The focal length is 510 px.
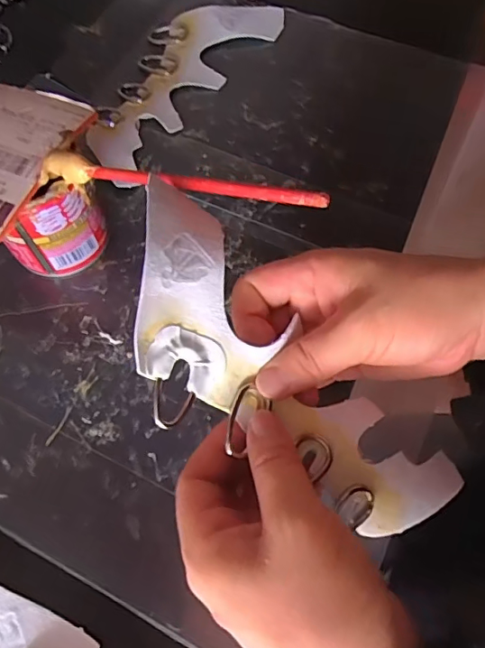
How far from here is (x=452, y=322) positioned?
0.689 ft

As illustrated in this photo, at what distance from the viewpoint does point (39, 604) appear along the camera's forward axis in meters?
0.25

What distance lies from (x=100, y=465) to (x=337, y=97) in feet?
1.02

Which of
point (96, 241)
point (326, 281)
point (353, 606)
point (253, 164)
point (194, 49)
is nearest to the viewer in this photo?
point (353, 606)

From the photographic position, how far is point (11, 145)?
0.28m

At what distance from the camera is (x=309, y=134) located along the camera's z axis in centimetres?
37.5

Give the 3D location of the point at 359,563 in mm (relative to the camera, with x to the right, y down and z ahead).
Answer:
(39, 79, 170)

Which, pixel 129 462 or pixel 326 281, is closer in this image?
pixel 326 281

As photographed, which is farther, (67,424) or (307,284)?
(67,424)

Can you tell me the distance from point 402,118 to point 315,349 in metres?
0.24

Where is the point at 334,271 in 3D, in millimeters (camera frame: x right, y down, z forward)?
(40, -23, 227)

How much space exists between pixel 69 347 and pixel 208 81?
0.24 m

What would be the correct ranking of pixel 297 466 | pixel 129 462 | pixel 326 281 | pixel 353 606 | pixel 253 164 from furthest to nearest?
pixel 253 164
pixel 129 462
pixel 326 281
pixel 297 466
pixel 353 606

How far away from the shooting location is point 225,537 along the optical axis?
190 mm

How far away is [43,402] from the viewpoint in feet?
0.97

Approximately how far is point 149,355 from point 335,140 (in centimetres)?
24.6

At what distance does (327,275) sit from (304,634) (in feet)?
0.45

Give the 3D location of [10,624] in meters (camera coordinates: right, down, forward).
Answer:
(-0.110, 0.142, 0.242)

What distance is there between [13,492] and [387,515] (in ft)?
0.62

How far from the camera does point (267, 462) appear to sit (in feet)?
0.64

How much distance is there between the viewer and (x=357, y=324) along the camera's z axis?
0.21 metres

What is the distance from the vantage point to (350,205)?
1.160 ft

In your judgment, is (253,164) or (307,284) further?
(253,164)
